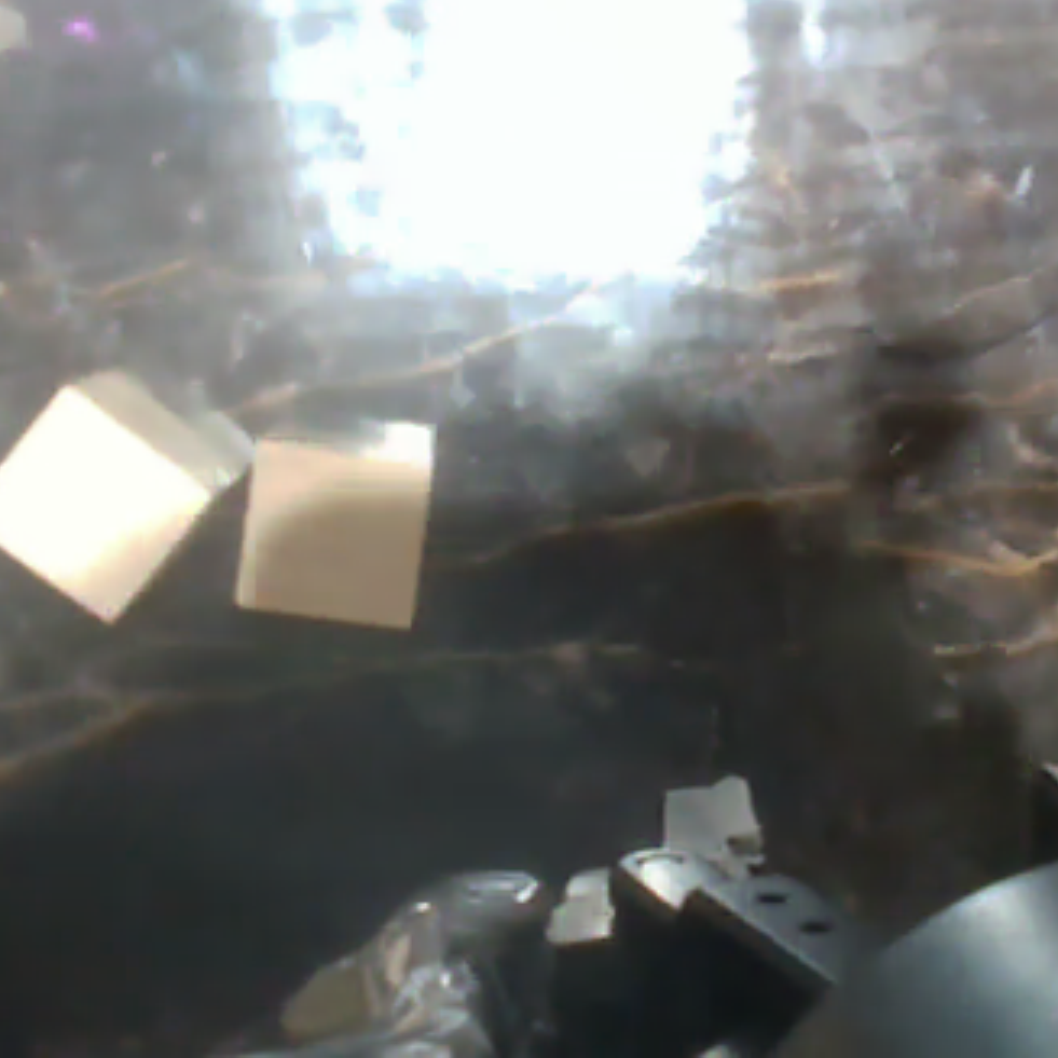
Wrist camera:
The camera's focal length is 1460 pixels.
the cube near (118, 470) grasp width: 3.0 cm
